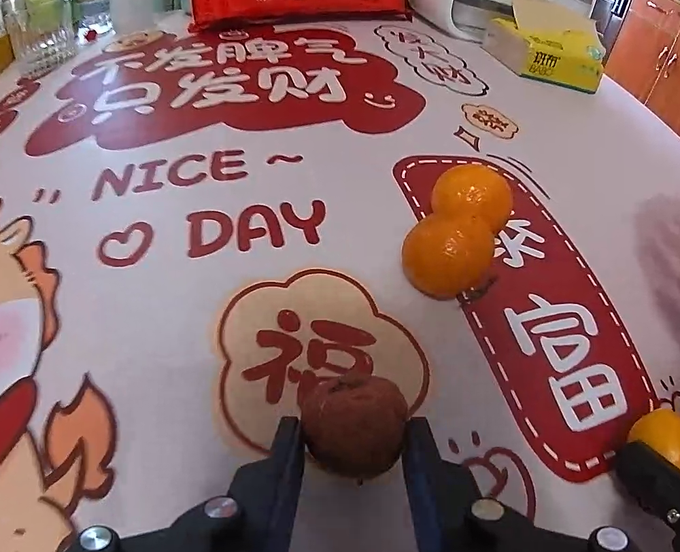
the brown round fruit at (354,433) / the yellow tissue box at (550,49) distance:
49.3cm
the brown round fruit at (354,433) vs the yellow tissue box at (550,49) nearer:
The brown round fruit
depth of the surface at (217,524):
6.5cm
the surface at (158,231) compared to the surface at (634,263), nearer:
The surface at (158,231)
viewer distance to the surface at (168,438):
12.9cm
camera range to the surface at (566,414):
15.1cm
